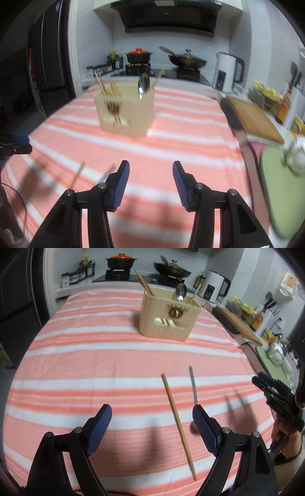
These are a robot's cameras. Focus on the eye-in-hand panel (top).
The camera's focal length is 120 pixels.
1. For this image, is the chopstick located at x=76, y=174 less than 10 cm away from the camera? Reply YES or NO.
NO
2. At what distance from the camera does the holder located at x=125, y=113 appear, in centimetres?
30
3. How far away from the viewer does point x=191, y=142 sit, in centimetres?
33
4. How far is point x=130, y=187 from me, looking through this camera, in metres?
0.23
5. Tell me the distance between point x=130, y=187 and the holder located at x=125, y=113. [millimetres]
182
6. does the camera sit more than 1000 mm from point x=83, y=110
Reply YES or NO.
NO
